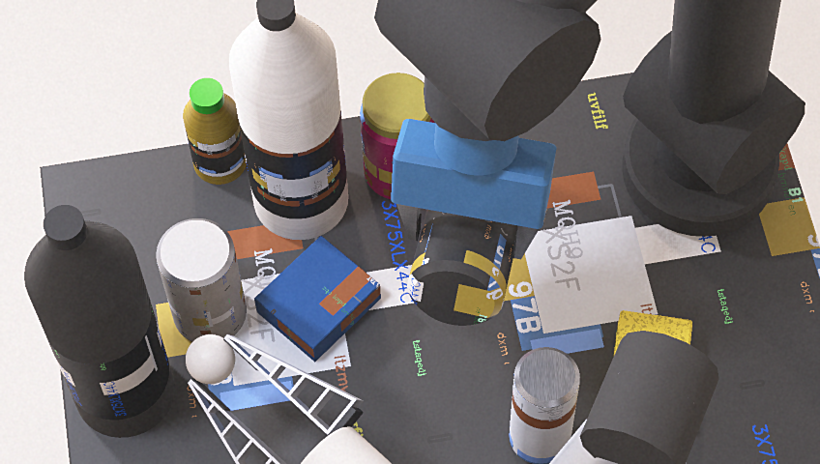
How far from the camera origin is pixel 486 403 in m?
1.67

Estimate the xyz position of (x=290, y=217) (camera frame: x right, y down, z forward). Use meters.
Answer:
(-0.107, -0.013, 1.713)

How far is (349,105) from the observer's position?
2772mm

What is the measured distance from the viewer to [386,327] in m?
1.71

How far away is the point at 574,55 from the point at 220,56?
5.105 ft

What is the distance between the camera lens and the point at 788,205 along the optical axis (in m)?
1.76

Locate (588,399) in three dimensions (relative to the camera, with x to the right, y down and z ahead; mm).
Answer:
(156, 147, 1671)

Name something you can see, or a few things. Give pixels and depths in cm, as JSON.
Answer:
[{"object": "jar", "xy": [461, 268], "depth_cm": 145.3}, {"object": "ball", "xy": [210, 359], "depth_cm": 151.4}]

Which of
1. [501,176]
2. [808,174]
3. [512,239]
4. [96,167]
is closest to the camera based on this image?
[501,176]

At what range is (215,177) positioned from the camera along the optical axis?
1767 mm

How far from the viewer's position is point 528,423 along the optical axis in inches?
61.72

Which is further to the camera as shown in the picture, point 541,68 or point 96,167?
point 96,167

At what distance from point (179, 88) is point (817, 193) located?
3.047 feet

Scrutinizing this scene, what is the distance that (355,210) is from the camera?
1764 millimetres

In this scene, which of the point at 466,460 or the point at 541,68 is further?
the point at 466,460

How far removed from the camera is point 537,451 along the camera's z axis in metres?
1.61

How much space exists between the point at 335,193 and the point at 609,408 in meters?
0.54
